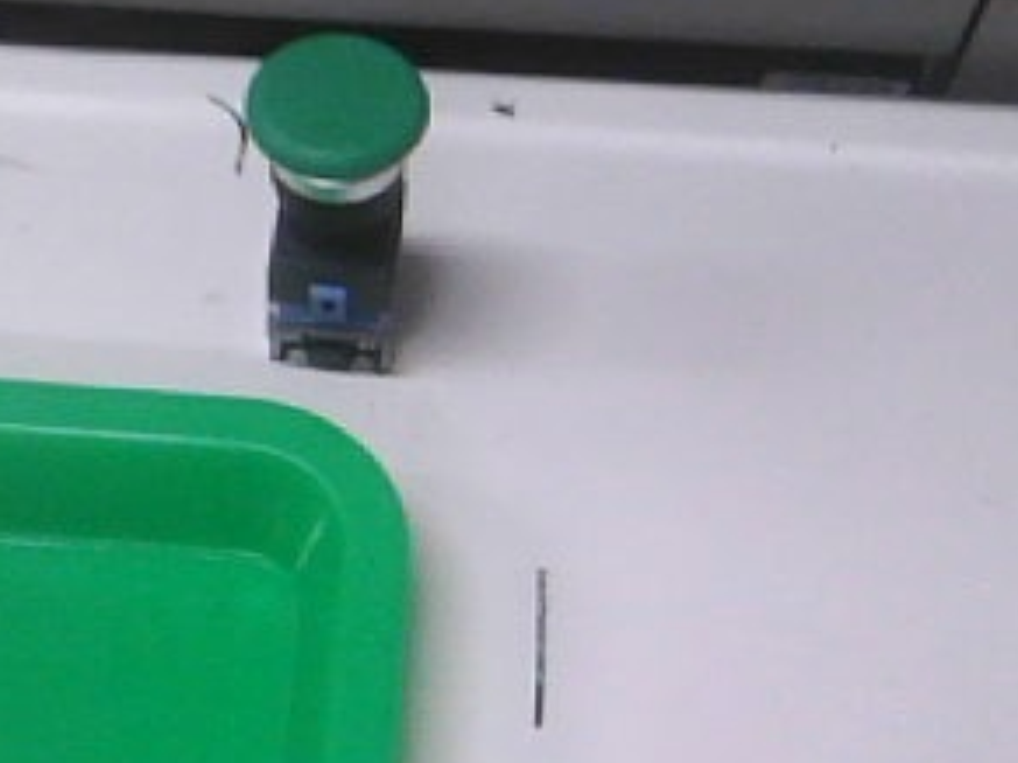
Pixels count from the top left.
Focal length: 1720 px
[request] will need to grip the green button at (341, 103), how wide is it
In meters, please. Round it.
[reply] About 0.04 m
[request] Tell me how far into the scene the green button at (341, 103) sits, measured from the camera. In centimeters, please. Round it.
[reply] About 35 cm
